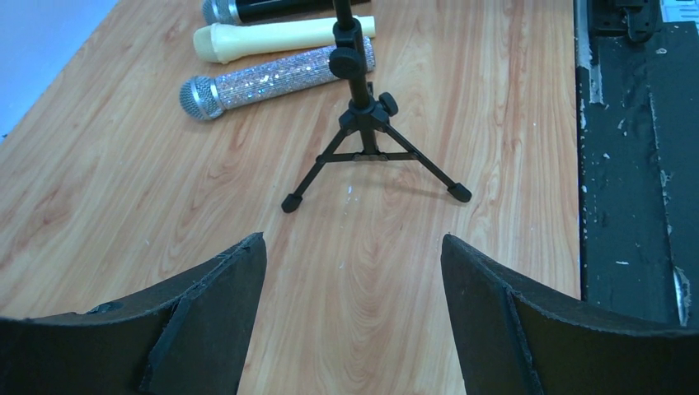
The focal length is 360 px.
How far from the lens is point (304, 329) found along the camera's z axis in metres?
0.304

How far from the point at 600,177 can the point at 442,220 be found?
0.495 ft

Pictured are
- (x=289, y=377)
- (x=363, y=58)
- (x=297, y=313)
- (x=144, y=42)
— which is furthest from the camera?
(x=144, y=42)

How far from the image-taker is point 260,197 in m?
0.373

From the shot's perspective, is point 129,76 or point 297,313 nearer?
point 297,313

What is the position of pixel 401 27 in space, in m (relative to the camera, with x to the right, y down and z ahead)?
(0.059, -0.227, 0.463)

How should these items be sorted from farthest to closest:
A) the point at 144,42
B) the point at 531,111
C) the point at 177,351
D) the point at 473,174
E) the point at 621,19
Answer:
1. the point at 144,42
2. the point at 621,19
3. the point at 531,111
4. the point at 473,174
5. the point at 177,351

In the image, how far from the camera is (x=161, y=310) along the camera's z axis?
7.1 cm

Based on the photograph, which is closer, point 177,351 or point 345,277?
point 177,351

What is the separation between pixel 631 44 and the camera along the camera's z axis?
1.275 feet

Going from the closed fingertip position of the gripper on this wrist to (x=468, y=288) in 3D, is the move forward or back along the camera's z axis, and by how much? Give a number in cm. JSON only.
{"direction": "back", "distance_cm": 3.4}

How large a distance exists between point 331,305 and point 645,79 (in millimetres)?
390

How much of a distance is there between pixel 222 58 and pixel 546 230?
1.396 ft

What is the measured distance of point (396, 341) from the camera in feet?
0.947

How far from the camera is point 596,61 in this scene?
15.30 inches

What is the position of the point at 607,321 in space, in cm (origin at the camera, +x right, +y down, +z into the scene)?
(4.8, 2.3, 6.7)

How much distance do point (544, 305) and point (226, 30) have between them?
1.588 ft

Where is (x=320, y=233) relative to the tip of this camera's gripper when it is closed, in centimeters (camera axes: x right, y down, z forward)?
(-3.3, 1.4, 19.4)

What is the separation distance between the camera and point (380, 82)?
423 millimetres

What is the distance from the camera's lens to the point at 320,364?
28.9cm

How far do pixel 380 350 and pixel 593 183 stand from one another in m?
0.244

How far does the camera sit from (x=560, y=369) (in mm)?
65

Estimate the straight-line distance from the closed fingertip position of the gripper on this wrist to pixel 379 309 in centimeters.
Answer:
17.2

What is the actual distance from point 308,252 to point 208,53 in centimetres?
30.0

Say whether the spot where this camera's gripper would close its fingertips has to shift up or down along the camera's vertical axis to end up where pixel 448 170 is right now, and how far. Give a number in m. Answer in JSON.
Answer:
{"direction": "up", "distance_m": 0.047}

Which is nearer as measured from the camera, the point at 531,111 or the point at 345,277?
the point at 345,277

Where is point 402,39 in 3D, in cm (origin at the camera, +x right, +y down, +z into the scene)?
(6.0, -20.7, 45.2)
